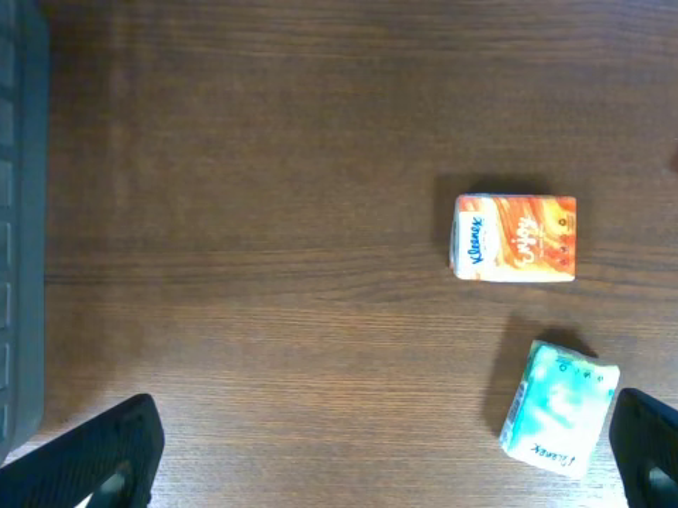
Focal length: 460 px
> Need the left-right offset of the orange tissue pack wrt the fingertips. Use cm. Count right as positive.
7.8
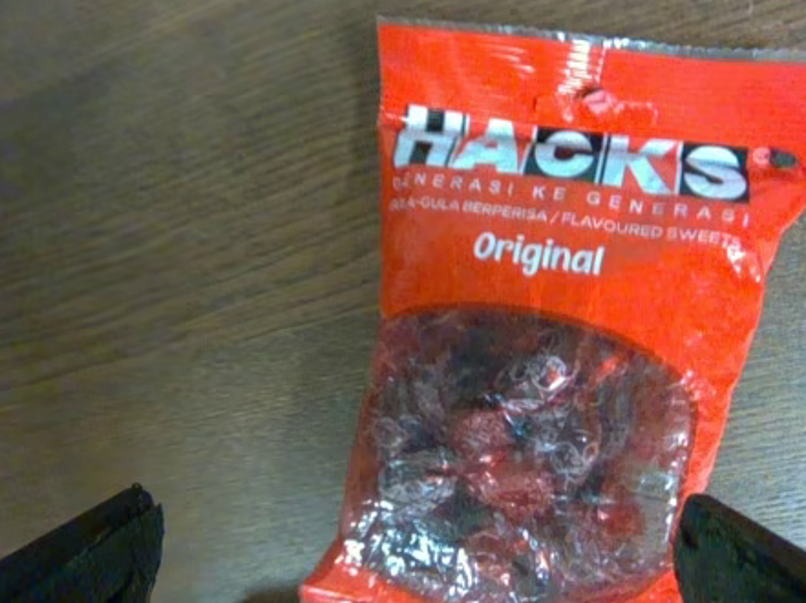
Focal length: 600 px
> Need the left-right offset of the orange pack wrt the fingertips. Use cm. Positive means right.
4.6
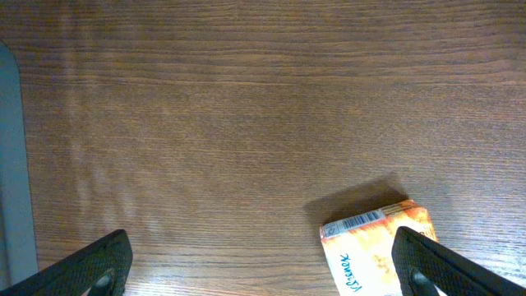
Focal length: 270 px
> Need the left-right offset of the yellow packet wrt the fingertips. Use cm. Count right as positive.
6.7
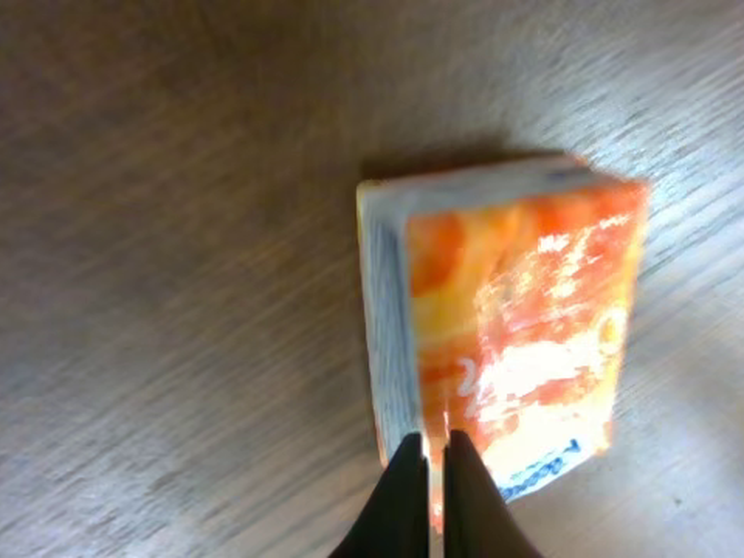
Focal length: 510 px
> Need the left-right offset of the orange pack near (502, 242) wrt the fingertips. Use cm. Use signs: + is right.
1.1
